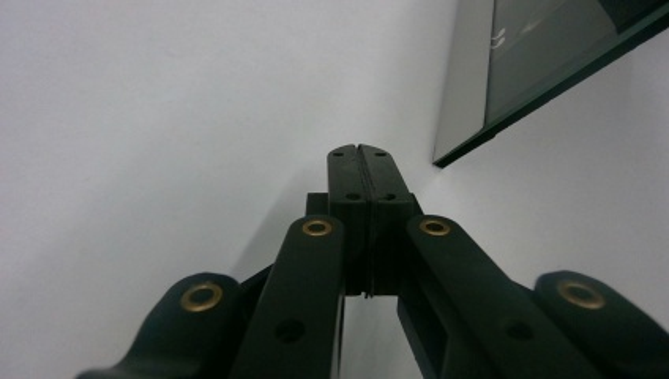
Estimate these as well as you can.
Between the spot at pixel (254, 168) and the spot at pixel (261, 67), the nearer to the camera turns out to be the spot at pixel (254, 168).
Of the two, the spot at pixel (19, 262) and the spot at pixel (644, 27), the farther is the spot at pixel (19, 262).
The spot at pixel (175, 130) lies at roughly 13 centimetres from the camera.
